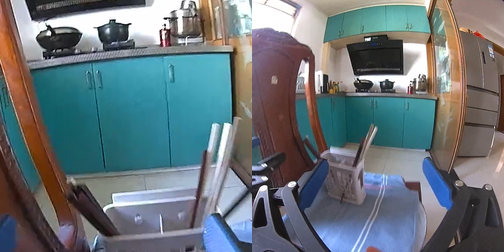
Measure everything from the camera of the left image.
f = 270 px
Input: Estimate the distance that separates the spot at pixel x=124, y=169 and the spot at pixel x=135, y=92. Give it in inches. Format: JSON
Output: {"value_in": 19.4}
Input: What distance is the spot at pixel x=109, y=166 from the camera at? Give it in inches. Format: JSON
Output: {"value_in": 67.0}
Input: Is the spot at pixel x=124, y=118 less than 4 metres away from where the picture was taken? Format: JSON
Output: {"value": true}
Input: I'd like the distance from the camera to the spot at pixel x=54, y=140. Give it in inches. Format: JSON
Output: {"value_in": 64.9}
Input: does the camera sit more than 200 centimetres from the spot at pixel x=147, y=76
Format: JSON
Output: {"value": false}
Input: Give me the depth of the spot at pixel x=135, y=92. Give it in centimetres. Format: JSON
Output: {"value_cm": 158.5}
